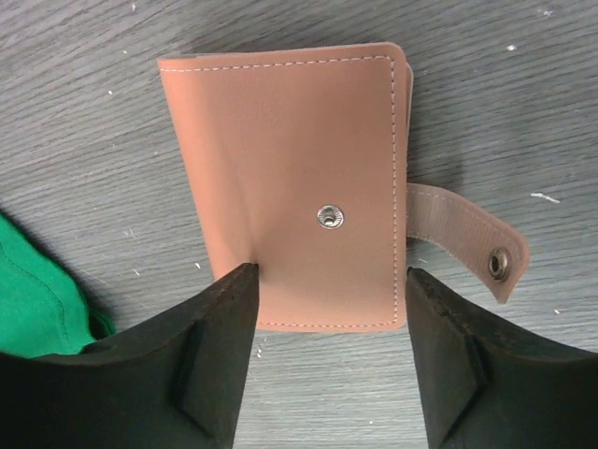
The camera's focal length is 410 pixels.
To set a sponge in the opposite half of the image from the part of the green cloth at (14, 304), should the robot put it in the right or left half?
right
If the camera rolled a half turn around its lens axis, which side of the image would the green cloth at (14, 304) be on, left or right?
right
